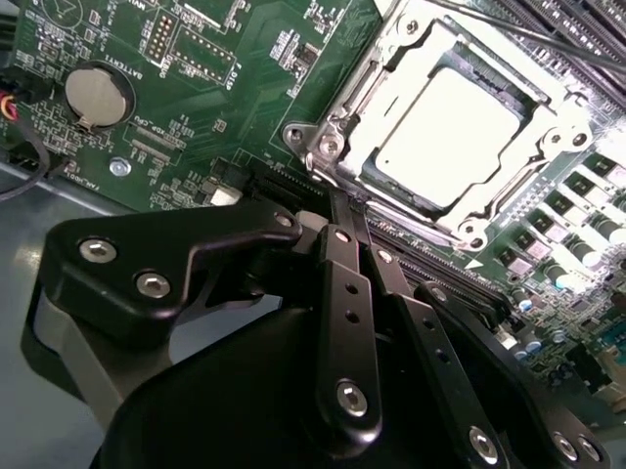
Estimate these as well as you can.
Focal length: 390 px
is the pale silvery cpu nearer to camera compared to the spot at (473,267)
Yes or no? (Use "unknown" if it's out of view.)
Yes.

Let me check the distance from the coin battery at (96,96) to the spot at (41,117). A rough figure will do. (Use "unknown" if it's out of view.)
3 centimeters.

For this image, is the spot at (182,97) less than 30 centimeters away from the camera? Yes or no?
Yes.

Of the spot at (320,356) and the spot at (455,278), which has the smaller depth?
The spot at (320,356).

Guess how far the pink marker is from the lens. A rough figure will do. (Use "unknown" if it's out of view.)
unknown

